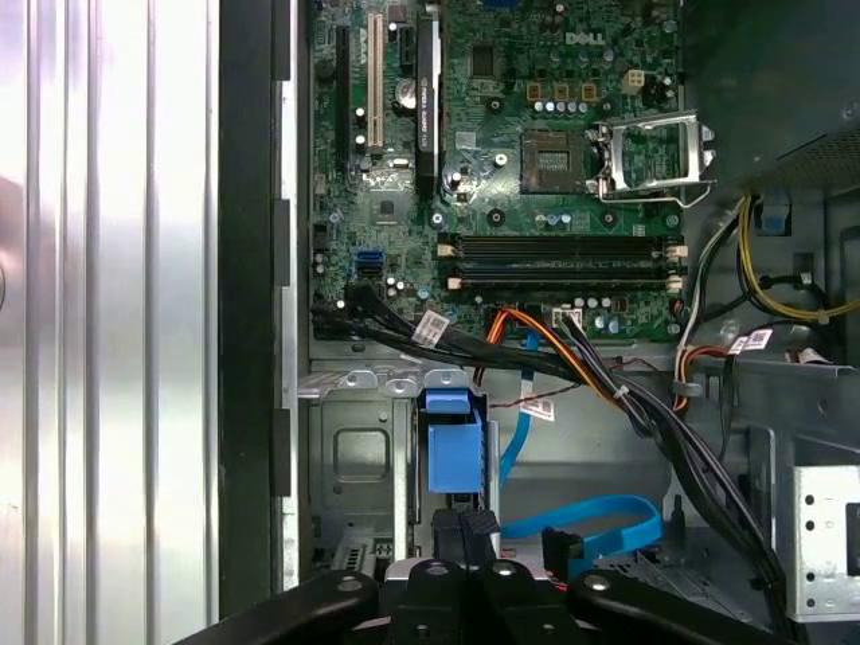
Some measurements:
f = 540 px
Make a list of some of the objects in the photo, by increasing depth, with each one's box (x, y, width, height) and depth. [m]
1. blue flat cable: [501, 494, 161, 82], 0.180 m
2. blue plastic drive bracket: [425, 388, 59, 105], 0.206 m
3. blue flat cable: [500, 331, 40, 155], 0.294 m
4. yellow cable: [739, 198, 121, 124], 0.327 m
5. black RAM slot: [449, 266, 220, 26], 0.333 m
6. black RAM slot: [335, 26, 16, 143], 0.345 m
7. black RAM slot: [456, 235, 210, 27], 0.345 m
8. metal CPU socket bracket: [589, 110, 127, 98], 0.348 m
9. green computer motherboard: [312, 0, 371, 341], 0.350 m

